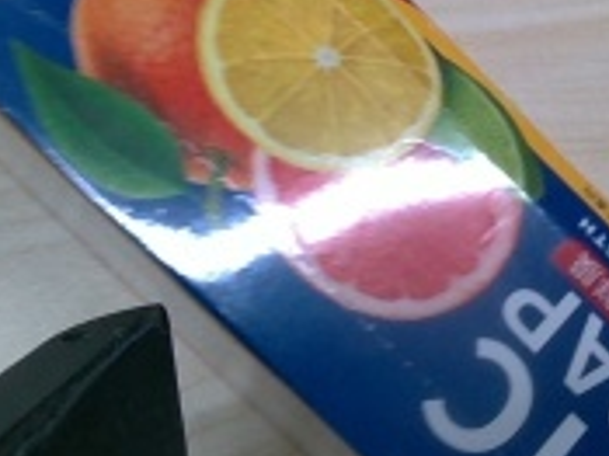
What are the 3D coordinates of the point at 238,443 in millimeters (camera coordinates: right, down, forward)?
(-11, 38, 137)

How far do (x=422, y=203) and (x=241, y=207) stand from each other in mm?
22

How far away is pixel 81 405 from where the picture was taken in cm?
7.5

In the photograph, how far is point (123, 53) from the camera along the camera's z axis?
0.321 feet

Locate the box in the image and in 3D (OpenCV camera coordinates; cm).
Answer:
(516, 332), at (2.7, 1.3, 9.2)

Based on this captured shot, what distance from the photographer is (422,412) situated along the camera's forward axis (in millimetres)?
89

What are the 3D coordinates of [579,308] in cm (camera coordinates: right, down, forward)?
(3.5, 1.0, 9.3)

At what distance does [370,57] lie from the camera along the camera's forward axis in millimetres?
101

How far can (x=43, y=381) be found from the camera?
7.6 cm

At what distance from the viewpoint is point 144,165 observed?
0.095 meters

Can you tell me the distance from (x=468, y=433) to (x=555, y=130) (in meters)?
0.098

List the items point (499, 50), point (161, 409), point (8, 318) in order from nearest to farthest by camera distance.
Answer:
1. point (161, 409)
2. point (8, 318)
3. point (499, 50)

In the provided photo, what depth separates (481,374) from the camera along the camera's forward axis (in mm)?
90

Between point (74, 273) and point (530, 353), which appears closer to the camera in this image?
point (530, 353)

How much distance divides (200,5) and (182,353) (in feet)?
0.212

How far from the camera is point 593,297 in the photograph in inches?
3.68

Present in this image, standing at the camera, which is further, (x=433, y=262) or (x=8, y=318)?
(x=8, y=318)
